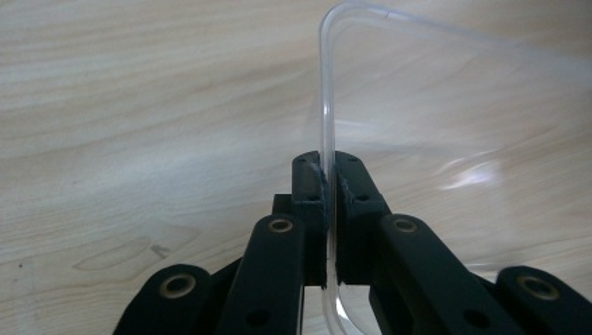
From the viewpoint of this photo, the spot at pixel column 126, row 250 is 15.5 centimetres away.
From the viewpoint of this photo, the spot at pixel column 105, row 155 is 16.7 centimetres away.
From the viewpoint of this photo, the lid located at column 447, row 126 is 19.9 centimetres away.
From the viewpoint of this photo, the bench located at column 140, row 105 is 17.7 centimetres away.
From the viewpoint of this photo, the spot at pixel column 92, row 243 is 15.4 centimetres away.
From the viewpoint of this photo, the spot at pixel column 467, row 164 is 19.3 centimetres away.
